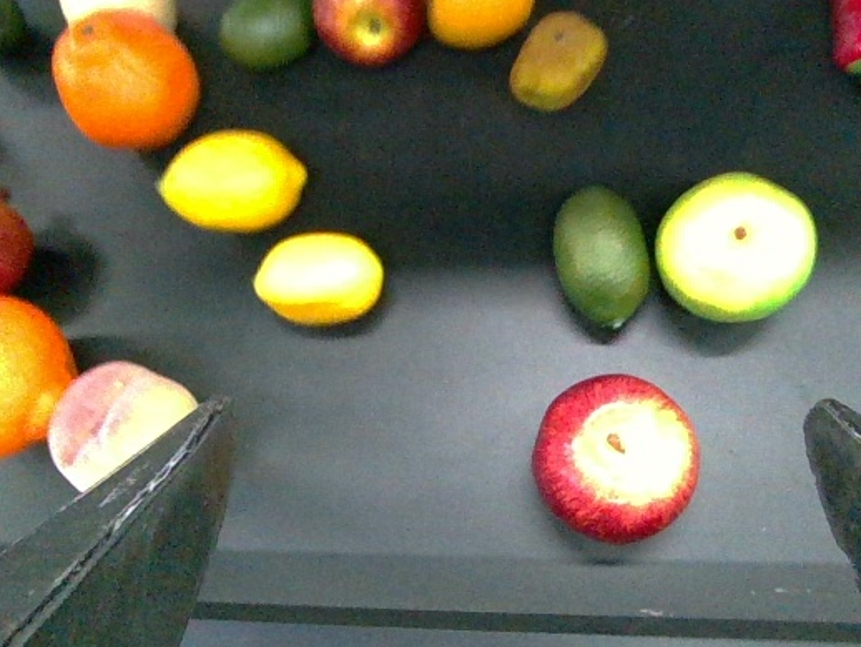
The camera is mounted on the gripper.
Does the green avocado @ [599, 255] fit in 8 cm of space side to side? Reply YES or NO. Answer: YES
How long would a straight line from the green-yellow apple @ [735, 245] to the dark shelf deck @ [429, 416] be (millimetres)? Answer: 197 mm
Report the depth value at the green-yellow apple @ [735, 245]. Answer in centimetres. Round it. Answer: 35 cm
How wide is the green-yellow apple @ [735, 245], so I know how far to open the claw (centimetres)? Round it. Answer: 9 cm
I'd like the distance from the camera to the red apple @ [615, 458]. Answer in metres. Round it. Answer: 0.32 m
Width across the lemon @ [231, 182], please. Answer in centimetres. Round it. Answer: 8 cm
